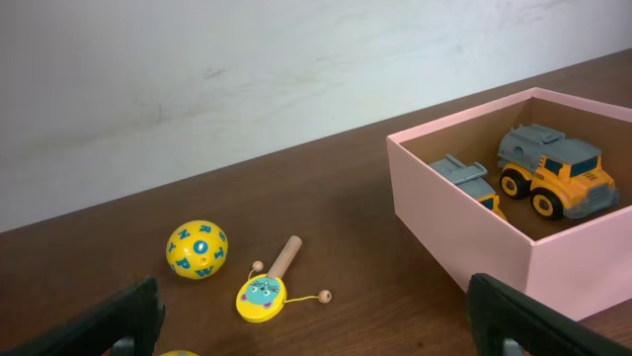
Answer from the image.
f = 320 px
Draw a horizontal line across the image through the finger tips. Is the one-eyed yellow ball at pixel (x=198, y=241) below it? No.
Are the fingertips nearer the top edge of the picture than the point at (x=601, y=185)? No.
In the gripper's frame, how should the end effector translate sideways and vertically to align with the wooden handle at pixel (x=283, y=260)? 1.4 inches to the left, then 6.1 inches down.
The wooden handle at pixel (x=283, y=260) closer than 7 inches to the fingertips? No.
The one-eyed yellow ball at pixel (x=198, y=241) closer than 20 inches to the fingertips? Yes.
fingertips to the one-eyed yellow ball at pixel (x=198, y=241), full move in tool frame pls 4.8 inches to the left, then 5.2 inches down, then 7.8 inches forward.
